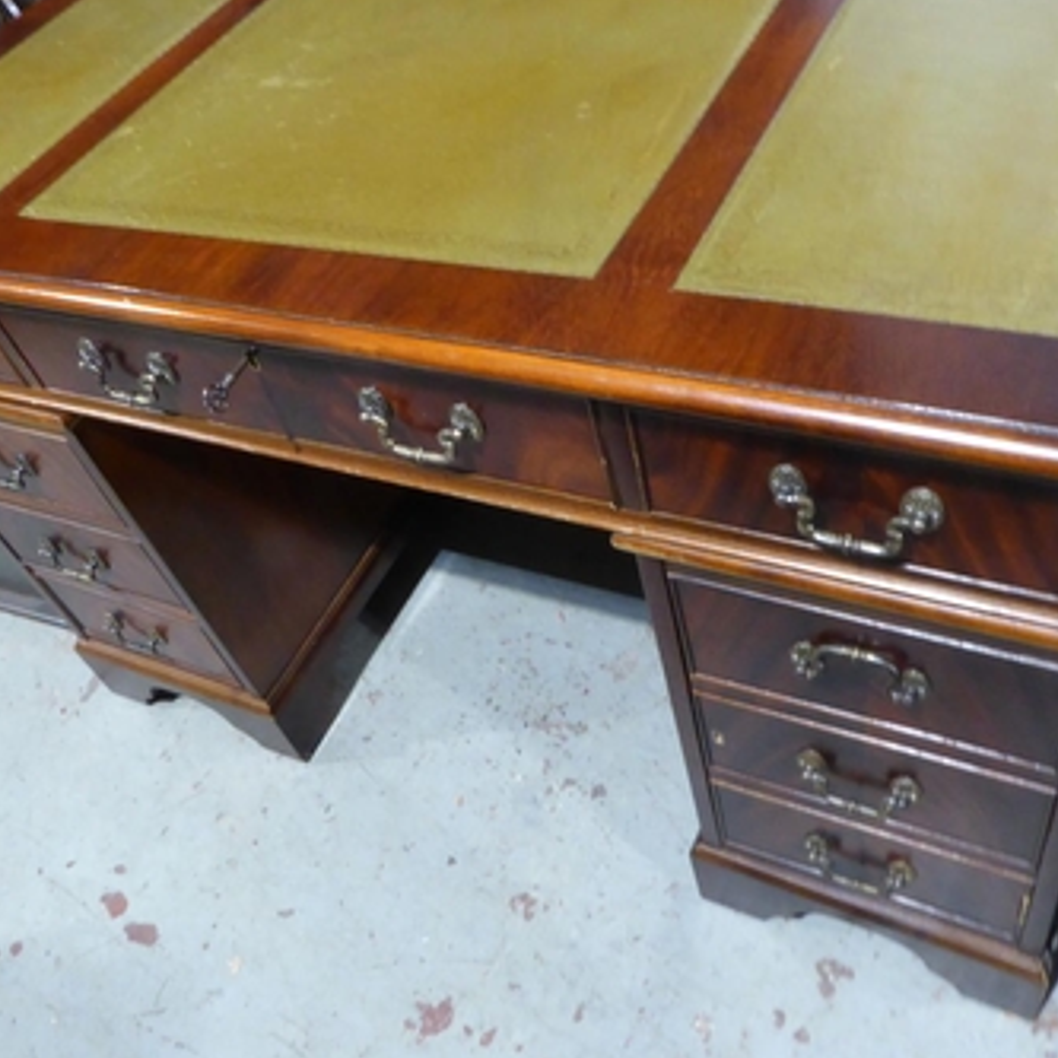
1. Next: overall length of the swan neck drawer pull seen at (862, 656).
Around 112 mm.
2. what length is the brass drawer handle seen at (853, 544)
Around 108 mm.
3. How far is the drawer front seen at (884, 497) from the brass drawer handle seen at (853, 544)?
Around 47 mm.
